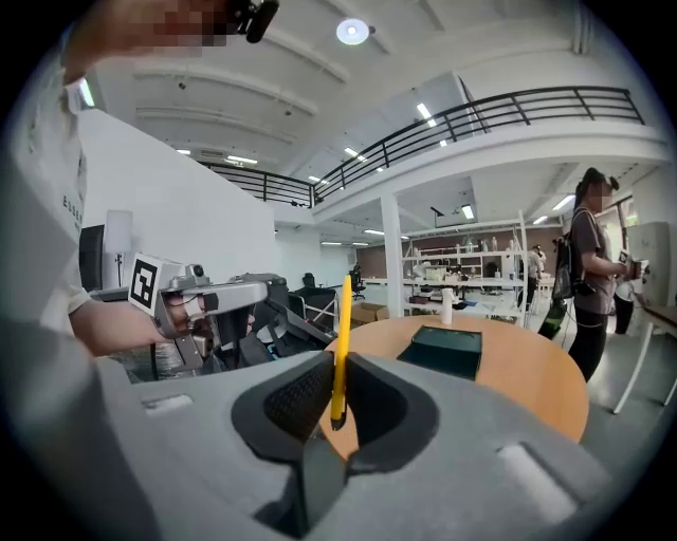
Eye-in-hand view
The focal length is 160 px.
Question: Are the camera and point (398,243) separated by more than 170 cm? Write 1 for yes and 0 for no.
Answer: 1

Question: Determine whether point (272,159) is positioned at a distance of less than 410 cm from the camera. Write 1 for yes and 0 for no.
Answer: 0

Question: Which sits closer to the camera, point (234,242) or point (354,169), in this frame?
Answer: point (234,242)

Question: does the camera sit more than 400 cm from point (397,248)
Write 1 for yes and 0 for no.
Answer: 0

